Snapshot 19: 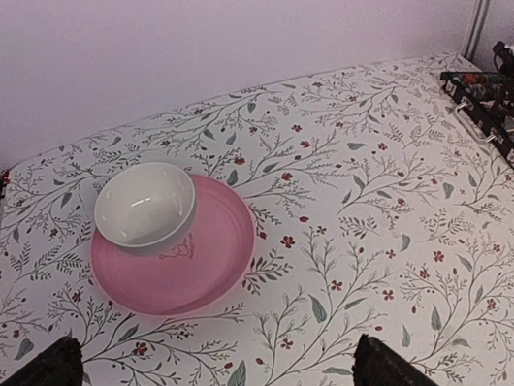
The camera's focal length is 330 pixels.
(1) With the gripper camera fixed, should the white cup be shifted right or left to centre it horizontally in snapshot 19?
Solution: right
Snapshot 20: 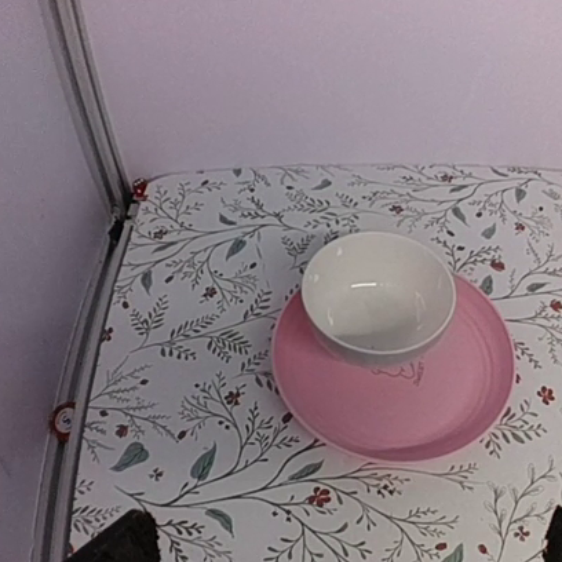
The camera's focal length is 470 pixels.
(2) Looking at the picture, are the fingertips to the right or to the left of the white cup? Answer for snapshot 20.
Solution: left
